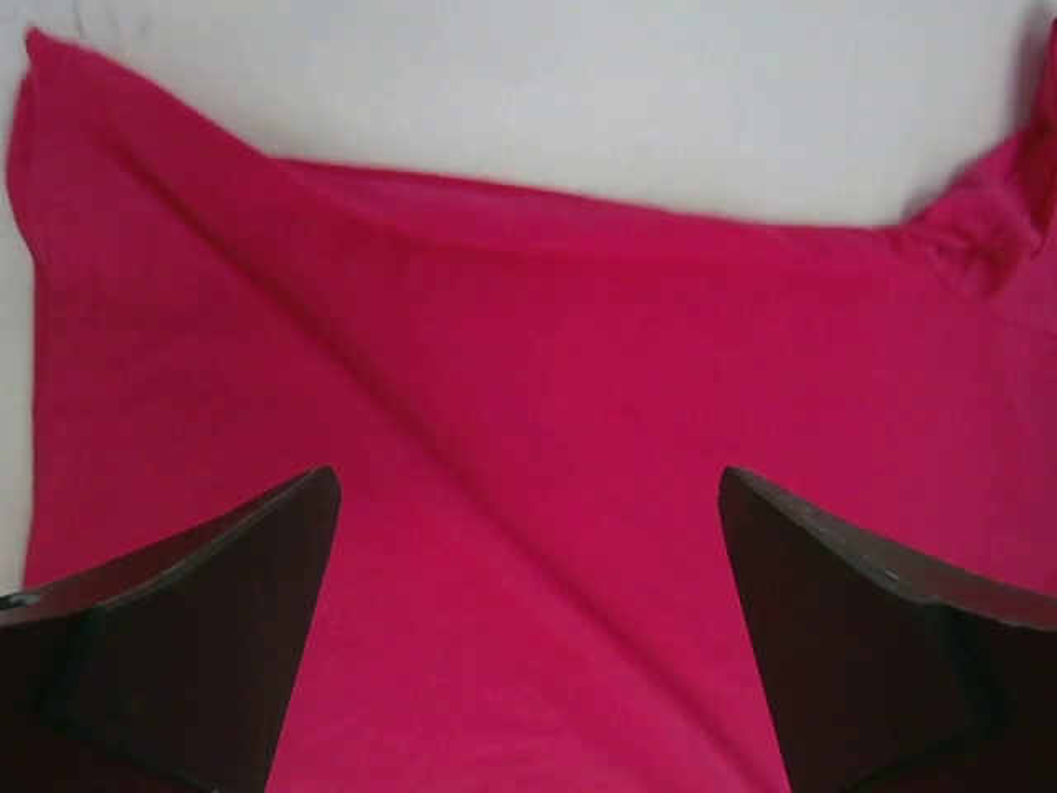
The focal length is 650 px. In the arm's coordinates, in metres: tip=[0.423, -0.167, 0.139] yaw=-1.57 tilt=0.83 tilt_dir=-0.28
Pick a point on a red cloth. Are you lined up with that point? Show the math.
Red cloth: at (530, 375)
Going straight down, the gripper lands at: (434, 422)
Error right in the image ≈ 0.042 m
Error up in the image ≈ 0.019 m
Image right, in the arm's axes = (cos(yaw), sin(yaw)) = (cos(-1.57), sin(-1.57)) = (0.001, -1.000)
Image up, in the arm's axes = (-sin(yaw), cos(yaw)) = (1.000, 0.001)
Move = error right × image right + error up × image up = 0.042 × (0.001, -1.000) + 0.019 × (1.000, 0.001) = (0.019, -0.042) m
New position = tip + move = (0.423, -0.167) + (0.019, -0.042) = (0.442, -0.209) m
Distance to move = √(0.019² + (-0.042)²) = 0.046 m
Lined up (within 0.02 m)? 0.046 ≥ 0.02, so no
